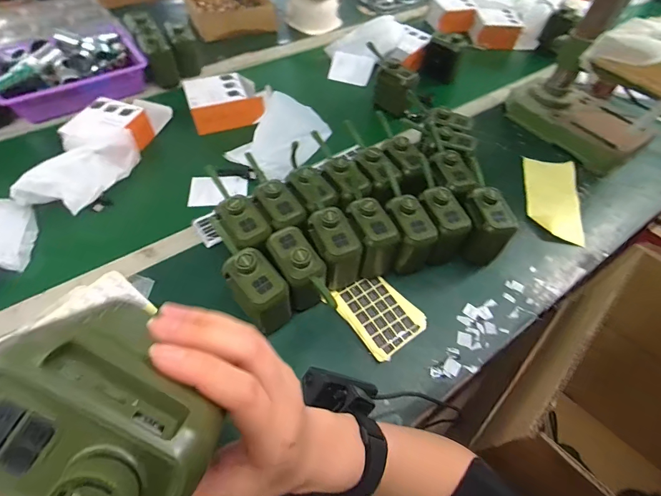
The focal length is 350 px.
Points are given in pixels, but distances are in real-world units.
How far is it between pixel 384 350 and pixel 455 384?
0.331 ft

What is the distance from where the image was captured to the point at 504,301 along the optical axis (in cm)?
52.7

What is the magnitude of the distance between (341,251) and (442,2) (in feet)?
3.220

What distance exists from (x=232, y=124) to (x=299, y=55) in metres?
0.351

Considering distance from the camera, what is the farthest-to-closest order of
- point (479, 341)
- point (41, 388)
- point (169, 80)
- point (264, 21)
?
1. point (264, 21)
2. point (169, 80)
3. point (479, 341)
4. point (41, 388)

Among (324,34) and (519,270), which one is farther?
(324,34)

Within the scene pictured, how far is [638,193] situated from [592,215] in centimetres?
8.6

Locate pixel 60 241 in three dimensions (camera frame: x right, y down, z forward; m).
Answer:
(-0.458, -0.011, 0.607)

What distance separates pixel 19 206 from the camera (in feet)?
1.904

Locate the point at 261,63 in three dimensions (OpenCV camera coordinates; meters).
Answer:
(-0.182, -0.485, 0.936)

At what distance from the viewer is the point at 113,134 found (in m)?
0.611

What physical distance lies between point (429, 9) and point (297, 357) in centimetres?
110.9

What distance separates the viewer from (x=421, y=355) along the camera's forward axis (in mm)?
478

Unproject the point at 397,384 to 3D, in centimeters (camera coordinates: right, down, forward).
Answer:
(8.7, 17.6, 45.3)

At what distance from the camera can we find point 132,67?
2.439 ft

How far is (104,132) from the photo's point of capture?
0.614m

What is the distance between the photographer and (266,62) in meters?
0.935

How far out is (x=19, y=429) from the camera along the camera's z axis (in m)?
0.120

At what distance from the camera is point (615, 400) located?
882mm

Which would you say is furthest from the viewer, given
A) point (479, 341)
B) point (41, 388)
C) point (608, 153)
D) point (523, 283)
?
point (608, 153)

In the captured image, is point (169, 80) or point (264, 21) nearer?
point (169, 80)

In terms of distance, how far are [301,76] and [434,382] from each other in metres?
0.848
